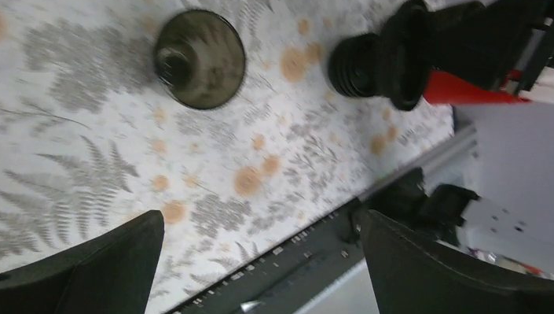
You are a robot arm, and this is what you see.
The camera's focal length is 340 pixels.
**If I'm looking through this camera, how far away is point [262, 271] (inches)?**
Around 19.1in

**If you measured from the camera, would point [370, 21] or point [372, 48] be closer?**
Point [372, 48]

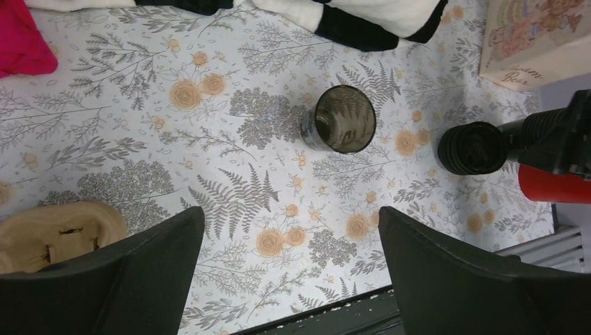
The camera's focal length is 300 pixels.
**If I'm looking through this camera, how far away is point [520, 245] (inches)?**
Around 24.3in

**If you measured from the camera, would point [240, 287] or point [449, 271] be closer?**
Point [449, 271]

